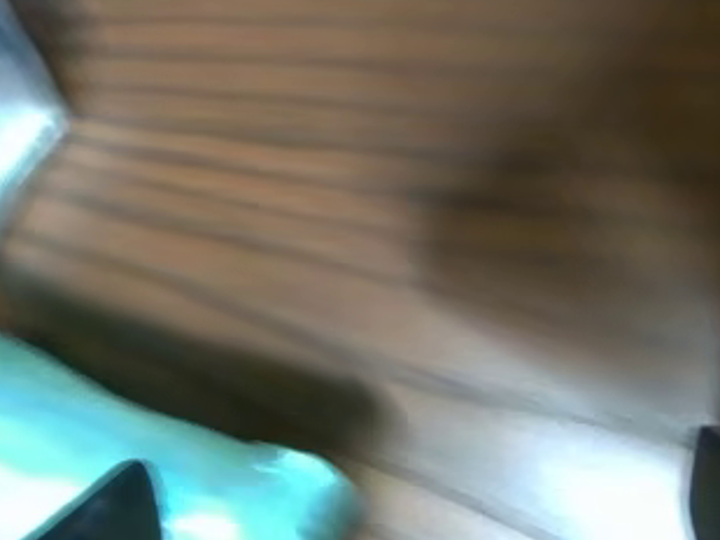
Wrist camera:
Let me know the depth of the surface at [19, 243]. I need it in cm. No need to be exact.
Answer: Approx. 19 cm
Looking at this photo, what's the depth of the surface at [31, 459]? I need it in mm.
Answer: Approx. 149 mm
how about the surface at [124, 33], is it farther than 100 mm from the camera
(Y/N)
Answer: Y
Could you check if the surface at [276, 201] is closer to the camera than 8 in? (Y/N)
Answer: Y
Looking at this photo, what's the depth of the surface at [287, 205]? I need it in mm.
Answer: Approx. 139 mm
